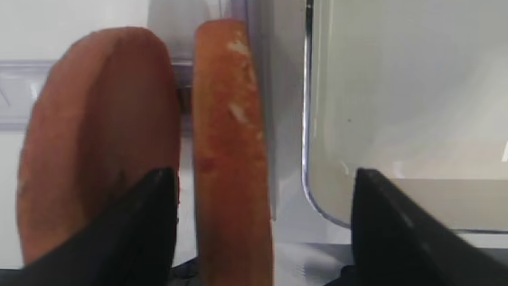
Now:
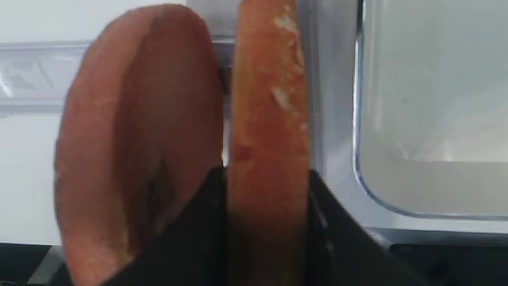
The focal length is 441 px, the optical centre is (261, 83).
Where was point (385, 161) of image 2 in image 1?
[332, 178]
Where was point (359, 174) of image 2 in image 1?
[308, 189]
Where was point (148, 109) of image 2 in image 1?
[110, 123]
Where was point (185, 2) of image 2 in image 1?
[147, 25]
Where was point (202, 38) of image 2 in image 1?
[162, 59]
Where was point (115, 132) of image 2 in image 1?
[78, 143]
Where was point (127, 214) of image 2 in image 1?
[87, 221]
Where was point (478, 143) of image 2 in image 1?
[414, 160]
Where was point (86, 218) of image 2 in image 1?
[48, 224]
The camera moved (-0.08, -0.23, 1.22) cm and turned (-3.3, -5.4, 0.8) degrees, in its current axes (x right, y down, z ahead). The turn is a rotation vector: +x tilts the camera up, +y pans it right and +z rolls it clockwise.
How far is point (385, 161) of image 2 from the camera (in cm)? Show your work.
Match in image 1: (332, 178)
Lens distortion: small
Corrected for the turn = (332, 178) rotated by (3.3, 5.4, -0.8) degrees = (376, 152)
Disparity in x = 376 - 385 = -9 px, too small to triangulate
Depth ≈ 19.6 cm
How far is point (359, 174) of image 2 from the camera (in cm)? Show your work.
Match in image 1: (308, 189)
Lens distortion: small
Corrected for the turn = (308, 189) rotated by (3.3, 5.4, -0.8) degrees = (351, 163)
Disparity in y = 163 - 174 = -11 px
Pixels from centre = 163 - 83 = 80 px
Depth = (focal length · move down - pixels from centre · move ahead) / disparity = (441 · (-0.23) - 80 · 1.22) / (-11) = (-101.43 - 97.6) / (-11) = -199.03 / (-11) = 18.1 cm
